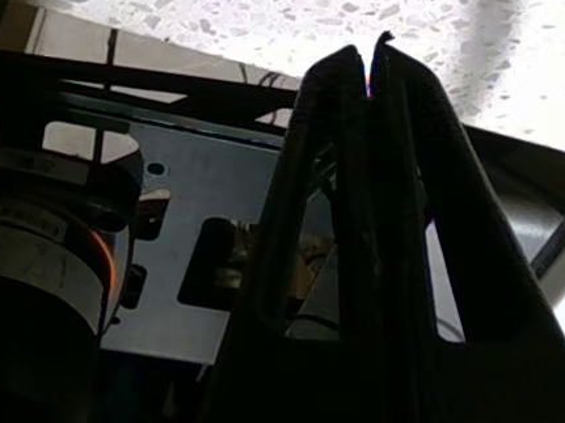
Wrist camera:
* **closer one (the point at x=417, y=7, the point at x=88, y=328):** point at x=417, y=7
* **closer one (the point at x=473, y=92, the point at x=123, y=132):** point at x=473, y=92
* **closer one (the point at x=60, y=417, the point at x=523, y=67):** point at x=523, y=67
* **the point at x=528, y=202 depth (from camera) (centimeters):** 33
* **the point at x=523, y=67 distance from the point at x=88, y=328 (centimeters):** 18
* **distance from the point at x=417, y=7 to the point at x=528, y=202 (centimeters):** 17
